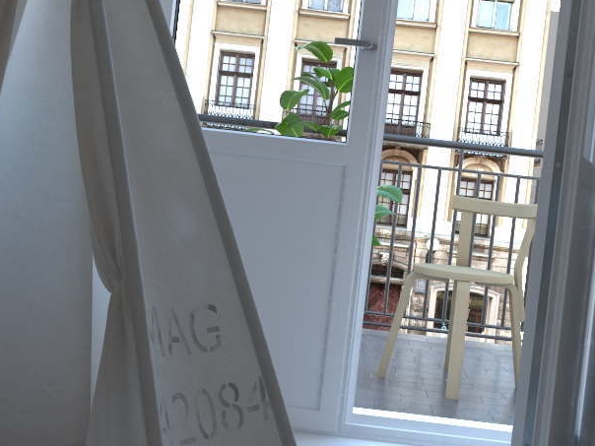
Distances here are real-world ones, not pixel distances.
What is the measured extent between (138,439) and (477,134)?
77.9 feet

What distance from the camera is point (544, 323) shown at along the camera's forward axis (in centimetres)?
172

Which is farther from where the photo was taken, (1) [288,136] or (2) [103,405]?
(1) [288,136]

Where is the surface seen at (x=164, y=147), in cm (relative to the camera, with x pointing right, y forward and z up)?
(-23, 151, 13)

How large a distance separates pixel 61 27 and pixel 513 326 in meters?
2.18

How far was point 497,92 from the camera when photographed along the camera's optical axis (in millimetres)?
24316

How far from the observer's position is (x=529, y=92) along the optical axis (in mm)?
24034

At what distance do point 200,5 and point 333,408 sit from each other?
3.69ft

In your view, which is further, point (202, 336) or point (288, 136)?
point (288, 136)

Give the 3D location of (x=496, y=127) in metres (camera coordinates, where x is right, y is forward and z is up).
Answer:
(5.62, 24.36, 2.69)

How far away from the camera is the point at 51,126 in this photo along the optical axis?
5.78 feet

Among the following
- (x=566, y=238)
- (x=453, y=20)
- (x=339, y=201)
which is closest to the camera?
(x=566, y=238)

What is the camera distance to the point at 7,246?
1.85 metres

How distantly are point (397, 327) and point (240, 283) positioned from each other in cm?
182

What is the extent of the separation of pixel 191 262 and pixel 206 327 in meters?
0.11

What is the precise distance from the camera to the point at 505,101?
24.2 metres

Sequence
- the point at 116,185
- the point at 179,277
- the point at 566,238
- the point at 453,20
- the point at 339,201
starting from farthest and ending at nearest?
1. the point at 453,20
2. the point at 339,201
3. the point at 566,238
4. the point at 179,277
5. the point at 116,185

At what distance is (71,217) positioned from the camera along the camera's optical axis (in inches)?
73.9

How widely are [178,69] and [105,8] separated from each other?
0.52 ft

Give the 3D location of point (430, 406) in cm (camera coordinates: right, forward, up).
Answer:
(44, 290, -61)

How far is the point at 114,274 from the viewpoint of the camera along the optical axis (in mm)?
1286

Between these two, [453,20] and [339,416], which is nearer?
[339,416]

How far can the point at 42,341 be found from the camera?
77.9 inches
